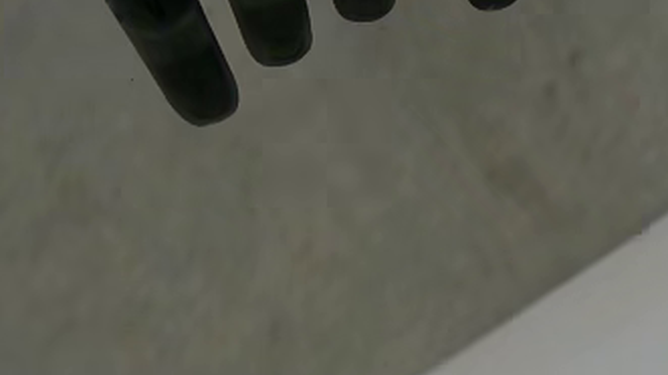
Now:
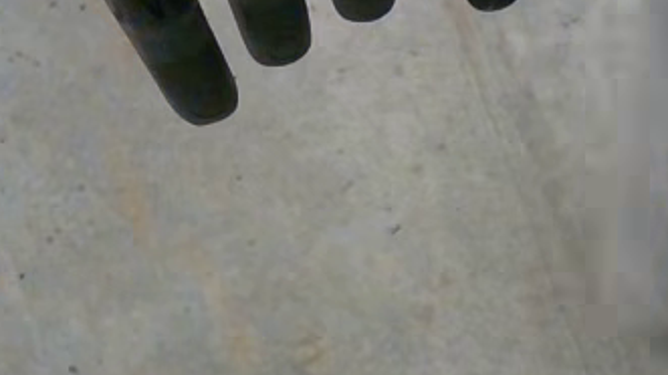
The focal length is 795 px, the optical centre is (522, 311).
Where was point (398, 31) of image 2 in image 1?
out of view
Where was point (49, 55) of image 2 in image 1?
out of view
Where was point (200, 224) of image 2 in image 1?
out of view
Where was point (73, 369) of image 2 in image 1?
out of view
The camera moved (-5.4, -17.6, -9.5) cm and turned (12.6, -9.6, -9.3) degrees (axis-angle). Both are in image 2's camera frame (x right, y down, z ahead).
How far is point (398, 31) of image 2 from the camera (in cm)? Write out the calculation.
Same point in image 1: out of view, so can't triangulate
Depth: about 76.1 cm
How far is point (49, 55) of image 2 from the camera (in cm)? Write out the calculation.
Same point in image 1: out of view, so can't triangulate
Depth: about 70.7 cm
